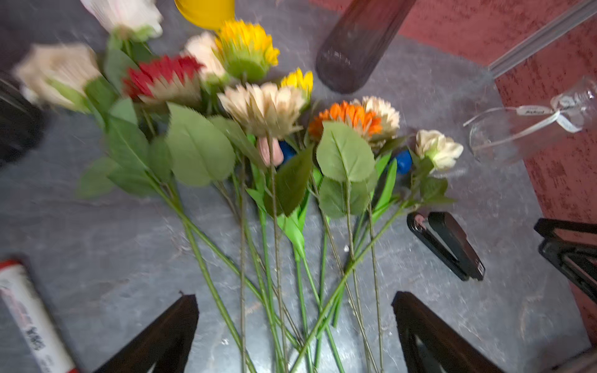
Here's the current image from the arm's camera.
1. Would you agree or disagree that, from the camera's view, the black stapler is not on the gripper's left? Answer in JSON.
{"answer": "agree"}
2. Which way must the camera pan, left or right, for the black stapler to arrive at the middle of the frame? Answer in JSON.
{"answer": "right"}
